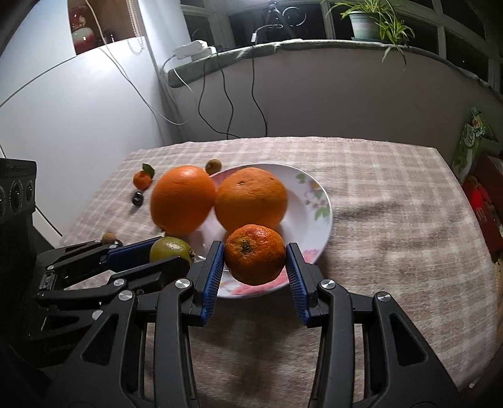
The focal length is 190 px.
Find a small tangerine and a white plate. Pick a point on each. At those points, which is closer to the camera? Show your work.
Small tangerine: pixel (255, 254), depth ≈ 10.5 cm
White plate: pixel (317, 195), depth ≈ 19.8 cm
Comparison: 10.5 < 19.8
Closer to the camera: small tangerine
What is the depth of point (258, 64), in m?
0.493
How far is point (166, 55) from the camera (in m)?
0.586
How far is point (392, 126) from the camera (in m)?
0.495
